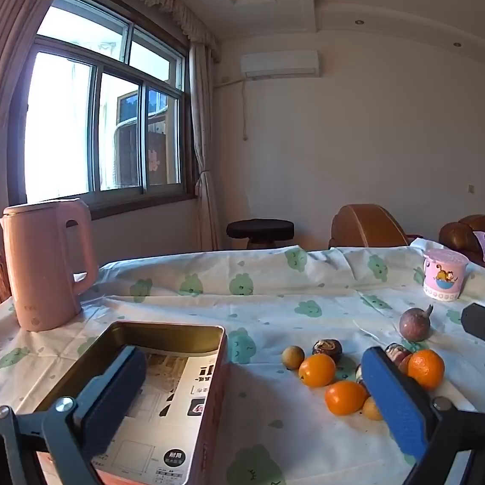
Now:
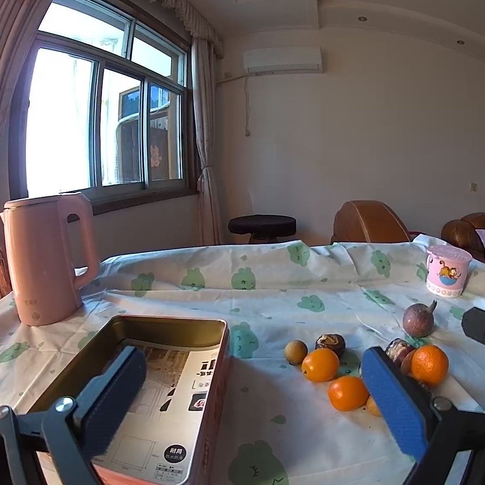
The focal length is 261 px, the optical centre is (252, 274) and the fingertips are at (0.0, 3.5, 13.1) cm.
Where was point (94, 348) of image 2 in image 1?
[94, 353]
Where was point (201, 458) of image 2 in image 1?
[200, 462]
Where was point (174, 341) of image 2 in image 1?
[173, 347]
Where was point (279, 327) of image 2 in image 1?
[276, 333]
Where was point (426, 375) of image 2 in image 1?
[422, 379]
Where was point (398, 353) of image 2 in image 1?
[394, 357]
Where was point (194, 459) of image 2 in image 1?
[193, 463]
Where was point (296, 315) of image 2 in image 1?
[294, 320]
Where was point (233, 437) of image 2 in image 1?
[231, 441]
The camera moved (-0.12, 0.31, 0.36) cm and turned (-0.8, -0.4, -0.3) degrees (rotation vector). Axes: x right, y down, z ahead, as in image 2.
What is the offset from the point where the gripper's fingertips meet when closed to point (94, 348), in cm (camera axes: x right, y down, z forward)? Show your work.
Match in image 1: (94, 353)
Lens distortion: too large to triangulate
Estimated depth ~ 24.3 cm
Right of the camera ~ -17.6 cm
Down from the camera ~ 8.2 cm
From the fingertips = (right, down, depth) - fingertips = (-17.6, 8.2, 24.3) - (0.0, 3.5, 13.1) = (-17.6, 4.7, 11.2) cm
Is that point where the fingertips would close? no
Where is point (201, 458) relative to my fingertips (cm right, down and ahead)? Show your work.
Match in image 1: (200, 462)
Lens distortion: too large to triangulate
Estimated depth ~ 13.6 cm
Right of the camera ~ -3.3 cm
Down from the camera ~ 11.9 cm
From the fingertips = (right, down, depth) - fingertips = (-3.3, 11.9, 13.6) - (0.0, 3.5, 13.1) = (-3.3, 8.4, 0.5) cm
Is that point where the fingertips would close? no
